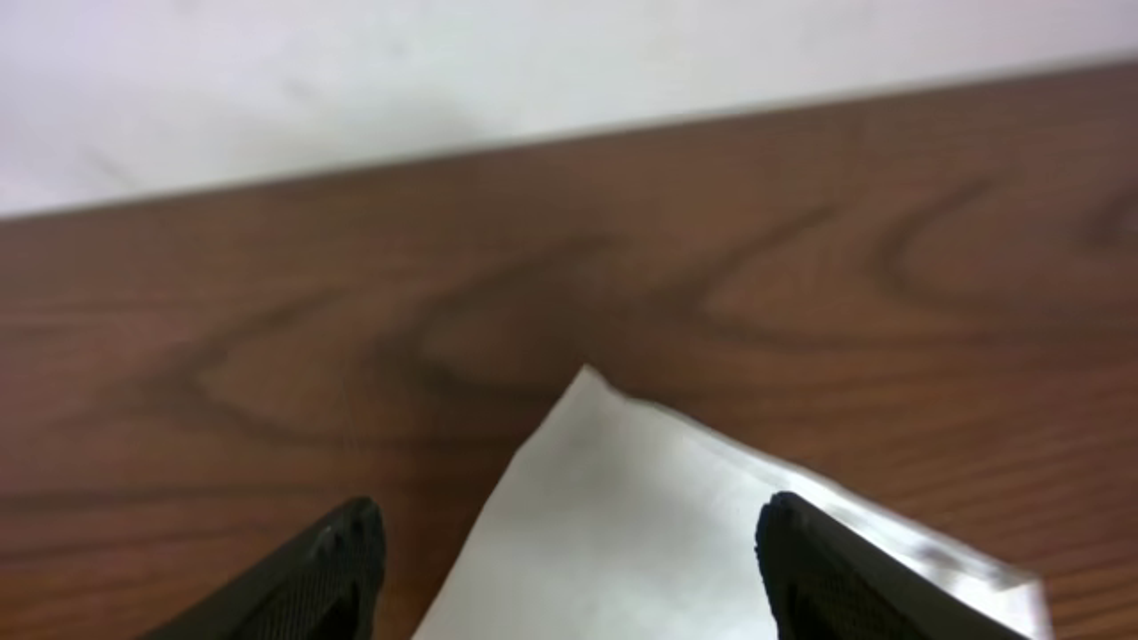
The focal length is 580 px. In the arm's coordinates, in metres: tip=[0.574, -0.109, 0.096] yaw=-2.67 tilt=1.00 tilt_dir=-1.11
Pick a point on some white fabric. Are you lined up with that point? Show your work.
White fabric: at (610, 548)
Going straight down, the gripper lands at: (563, 592)
Error right in the picture ≈ 0.015 m
Error up in the picture ≈ 0.012 m
Picture right, in the arm's axes = (cos(yaw), sin(yaw)) = (cos(-2.67), sin(-2.67)) = (-0.891, -0.454)
Picture up, in the arm's axes = (-sin(yaw), cos(yaw)) = (0.454, -0.891)
Move = error right × picture right + error up × picture up = 0.015 × (-0.891, -0.454) + 0.012 × (0.454, -0.891) = (-0.008, -0.018) m
New position = tip + move = (0.574, -0.109) + (-0.008, -0.018) = (0.566, -0.127) m
Distance to move = √((-0.008)² + (-0.018)²) = 0.01970 m
Lined up (within 0.02 m)? 0.01970 < 0.02, so yes
